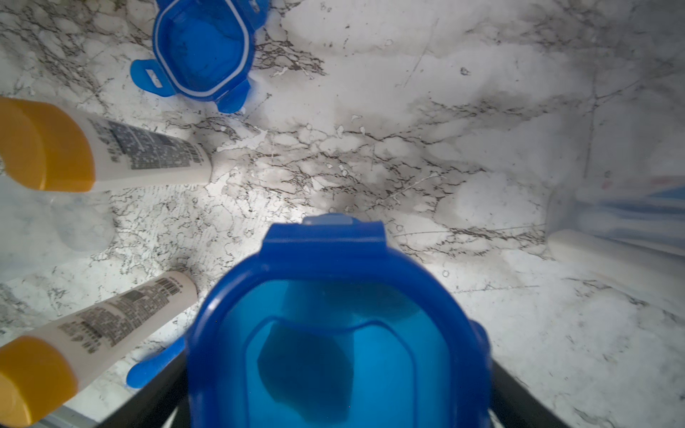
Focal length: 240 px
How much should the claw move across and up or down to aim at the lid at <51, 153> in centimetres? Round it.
It needs 12 cm left and 6 cm up.
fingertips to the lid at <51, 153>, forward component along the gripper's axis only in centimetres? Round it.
The lid at <51, 153> is 4 cm ahead.
